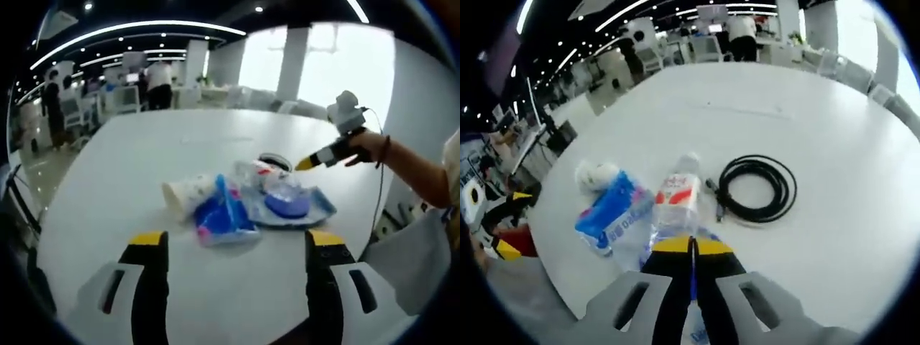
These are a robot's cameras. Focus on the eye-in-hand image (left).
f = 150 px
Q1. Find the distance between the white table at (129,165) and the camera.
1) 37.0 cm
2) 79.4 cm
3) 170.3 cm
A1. 1

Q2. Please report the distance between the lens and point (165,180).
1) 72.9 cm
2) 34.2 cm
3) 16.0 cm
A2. 2

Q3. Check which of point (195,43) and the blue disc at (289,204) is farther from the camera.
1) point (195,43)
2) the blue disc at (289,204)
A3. 1

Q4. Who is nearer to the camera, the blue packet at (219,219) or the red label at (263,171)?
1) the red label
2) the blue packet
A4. 2

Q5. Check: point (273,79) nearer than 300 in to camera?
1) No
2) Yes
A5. 2

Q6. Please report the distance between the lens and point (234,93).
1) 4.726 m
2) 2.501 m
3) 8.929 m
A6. 2

